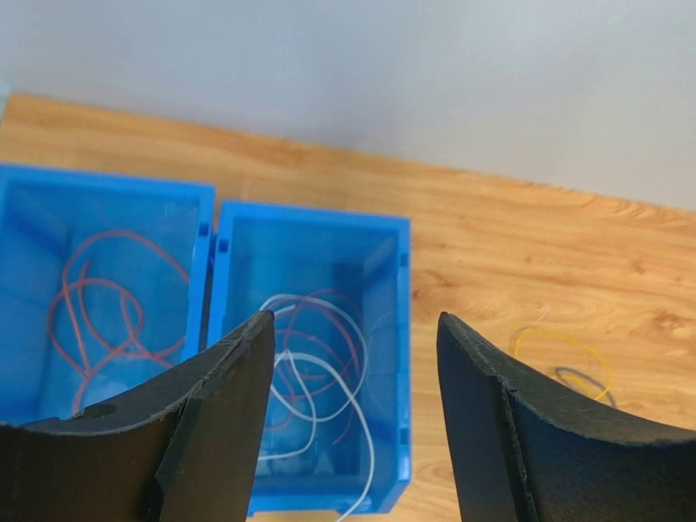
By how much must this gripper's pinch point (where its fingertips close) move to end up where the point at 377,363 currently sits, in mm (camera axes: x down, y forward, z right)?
(70, 263, 23)

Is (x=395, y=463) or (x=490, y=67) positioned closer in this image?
(x=395, y=463)

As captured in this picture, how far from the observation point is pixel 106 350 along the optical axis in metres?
0.420

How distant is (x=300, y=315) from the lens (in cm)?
46.3

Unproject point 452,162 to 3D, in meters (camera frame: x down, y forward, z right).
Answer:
(-0.111, 0.531, 0.118)

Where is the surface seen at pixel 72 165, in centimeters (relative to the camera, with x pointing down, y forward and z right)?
(-9.2, 45.9, -26.6)

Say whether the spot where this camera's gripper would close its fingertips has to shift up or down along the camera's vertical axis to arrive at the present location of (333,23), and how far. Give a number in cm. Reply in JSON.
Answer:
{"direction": "up", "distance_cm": 19.4}

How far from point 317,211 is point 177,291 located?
0.166m

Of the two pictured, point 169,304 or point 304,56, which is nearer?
point 304,56

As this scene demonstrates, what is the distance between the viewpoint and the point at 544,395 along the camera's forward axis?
83mm

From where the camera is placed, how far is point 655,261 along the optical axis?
1.861ft

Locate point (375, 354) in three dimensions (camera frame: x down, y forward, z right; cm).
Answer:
(8.4, 42.5, 2.5)

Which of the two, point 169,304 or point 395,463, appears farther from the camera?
point 169,304

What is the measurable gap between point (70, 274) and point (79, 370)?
0.087 metres

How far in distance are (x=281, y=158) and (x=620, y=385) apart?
0.451 m

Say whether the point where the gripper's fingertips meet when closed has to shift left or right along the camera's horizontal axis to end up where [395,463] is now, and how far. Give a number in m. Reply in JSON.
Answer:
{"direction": "right", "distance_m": 0.033}

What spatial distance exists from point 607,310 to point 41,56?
2.051 feet

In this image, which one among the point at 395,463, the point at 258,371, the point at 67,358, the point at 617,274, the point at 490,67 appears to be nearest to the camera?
the point at 258,371

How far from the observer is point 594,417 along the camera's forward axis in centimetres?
7.0

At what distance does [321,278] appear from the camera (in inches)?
18.72

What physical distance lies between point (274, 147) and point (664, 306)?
49.4 cm

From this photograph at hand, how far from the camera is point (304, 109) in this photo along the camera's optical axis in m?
0.456

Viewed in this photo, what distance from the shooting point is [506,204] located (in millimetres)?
544

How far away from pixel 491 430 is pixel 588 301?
511mm

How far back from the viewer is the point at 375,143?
502 millimetres

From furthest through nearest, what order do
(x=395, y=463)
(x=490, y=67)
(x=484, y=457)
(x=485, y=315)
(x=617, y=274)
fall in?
1. (x=617, y=274)
2. (x=485, y=315)
3. (x=490, y=67)
4. (x=395, y=463)
5. (x=484, y=457)

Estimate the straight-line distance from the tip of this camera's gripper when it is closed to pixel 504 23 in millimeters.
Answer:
283
